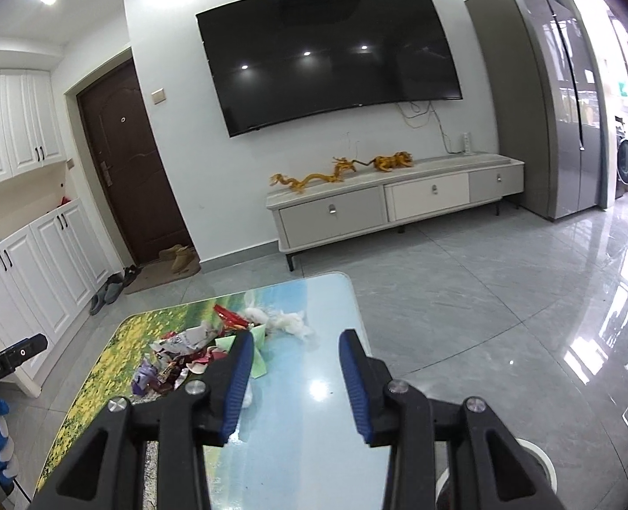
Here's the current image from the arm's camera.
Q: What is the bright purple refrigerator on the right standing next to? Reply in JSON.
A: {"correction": "The refrigerator is grey, not bright purple.", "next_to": "the low cabinet under the TV"}
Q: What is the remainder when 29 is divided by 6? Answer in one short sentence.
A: The remainder is 5.
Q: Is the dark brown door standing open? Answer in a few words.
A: No, it's closed.
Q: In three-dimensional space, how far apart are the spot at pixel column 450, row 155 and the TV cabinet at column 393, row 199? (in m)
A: Measured in 3D, the distance from the spot at pixel column 450, row 155 to the TV cabinet at column 393, row 199 is 0.68 metres.
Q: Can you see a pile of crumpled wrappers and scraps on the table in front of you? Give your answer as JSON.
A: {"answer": "yes"}
